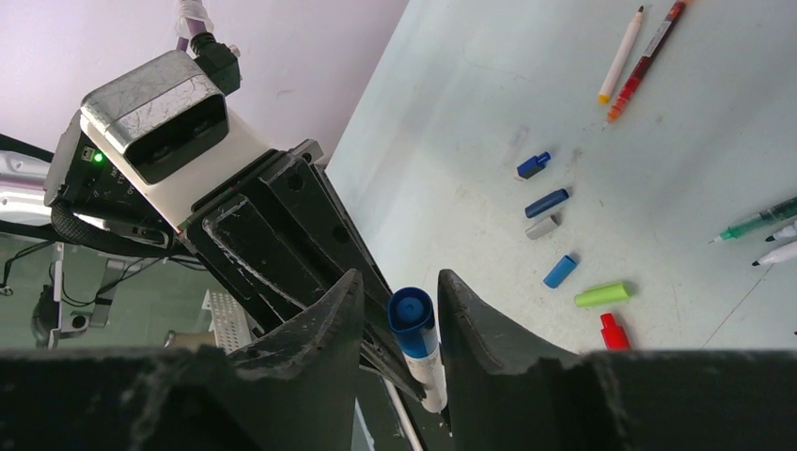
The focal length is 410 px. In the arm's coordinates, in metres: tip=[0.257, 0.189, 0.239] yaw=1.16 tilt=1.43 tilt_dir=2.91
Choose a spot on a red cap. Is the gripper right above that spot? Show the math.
Red cap: at (616, 338)
Spot straight below the gripper: (667, 341)
Gap right in the picture ≈ -0.030 m
Gap up in the picture ≈ 0.006 m
Picture right, in the arm's axes = (cos(yaw), sin(yaw)) = (cos(1.16), sin(1.16)) = (0.399, 0.917)
Picture up, in the arm's axes = (-sin(yaw), cos(yaw)) = (-0.917, 0.399)
Move = gap right × picture right + gap up × picture up = -0.030 × (0.399, 0.917) + 0.006 × (-0.917, 0.399) = (-0.017, -0.025) m
Target = tip + move = (0.257, 0.189) + (-0.017, -0.025) = (0.240, 0.164) m
Distance to move = √((-0.017)² + (-0.025)²) = 0.030 m
Lined up (within 0.02 m)? 0.030 ≥ 0.02, so no
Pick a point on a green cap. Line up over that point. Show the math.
Green cap: at (610, 293)
Spot straight below the gripper: (667, 341)
Gap right in the picture ≈ -0.026 m
Gap up in the picture ≈ 0.039 m
Picture right, in the arm's axes = (cos(yaw), sin(yaw)) = (cos(1.16), sin(1.16)) = (0.399, 0.917)
Picture up, in the arm's axes = (-sin(yaw), cos(yaw)) = (-0.917, 0.399)
Move = gap right × picture right + gap up × picture up = -0.026 × (0.399, 0.917) + 0.039 × (-0.917, 0.399) = (-0.046, -0.008) m
Target = tip + move = (0.257, 0.189) + (-0.046, -0.008) = (0.211, 0.181) m
Distance to move = √((-0.046)² + (-0.008)²) = 0.047 m
Already lined up (within 0.02 m)? 0.047 ≥ 0.02, so no
